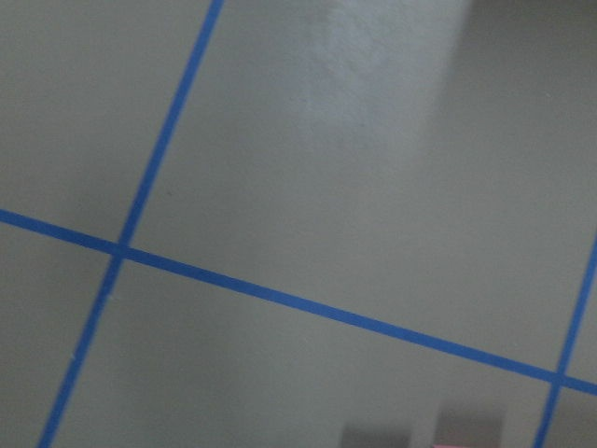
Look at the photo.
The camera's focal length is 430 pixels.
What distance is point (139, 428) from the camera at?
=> 34.3 cm.
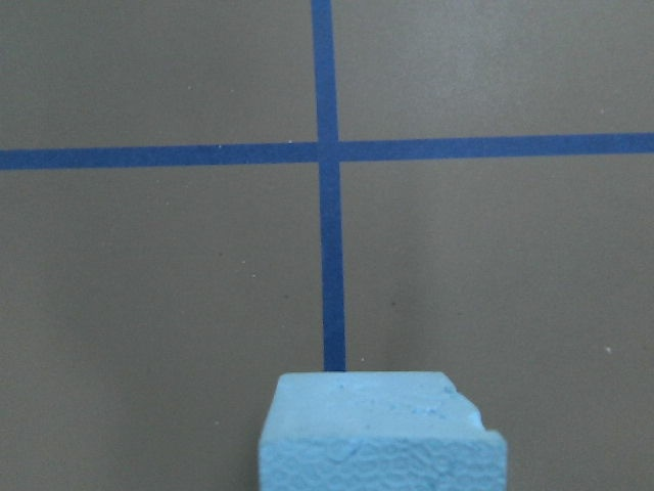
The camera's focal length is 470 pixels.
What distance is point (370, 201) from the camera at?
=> 22.1 cm.
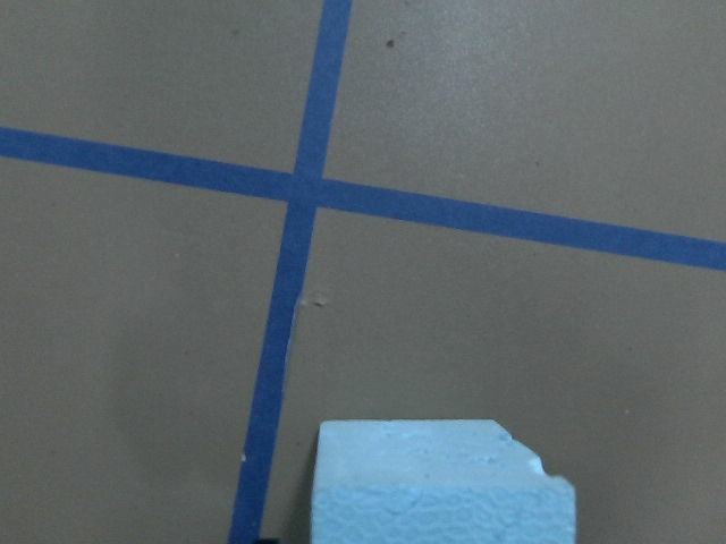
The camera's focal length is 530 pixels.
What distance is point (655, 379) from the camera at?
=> 17.7 cm.
